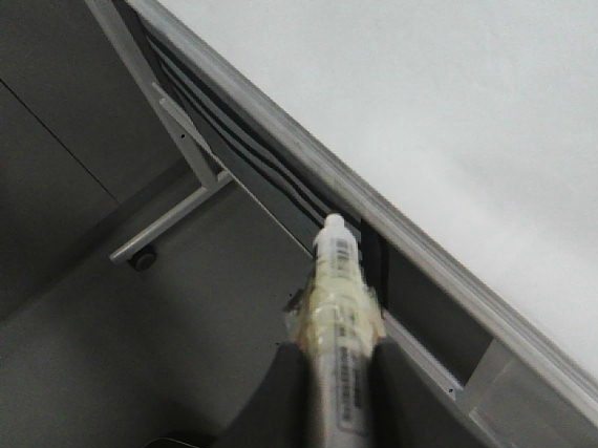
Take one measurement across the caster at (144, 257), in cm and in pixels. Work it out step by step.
Physical size ~ 6.2 cm
Edges: (134, 268), (153, 249)
Size in pixels = sqrt((153 - 134)**2 + (268 - 249)**2) = 27 px
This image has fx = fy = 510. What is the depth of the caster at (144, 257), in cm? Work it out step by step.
Distance from the camera = focal length * physical size / size in pixels = 510 * 6.2 / 27 = 117.1 cm
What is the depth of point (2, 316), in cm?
119.3
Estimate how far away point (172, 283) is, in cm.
121.0
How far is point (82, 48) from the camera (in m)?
0.857
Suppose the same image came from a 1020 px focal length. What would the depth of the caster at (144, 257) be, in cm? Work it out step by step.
Distance from the camera = focal length * physical size / size in pixels = 1020 * 6.2 / 27 = 234.2 cm
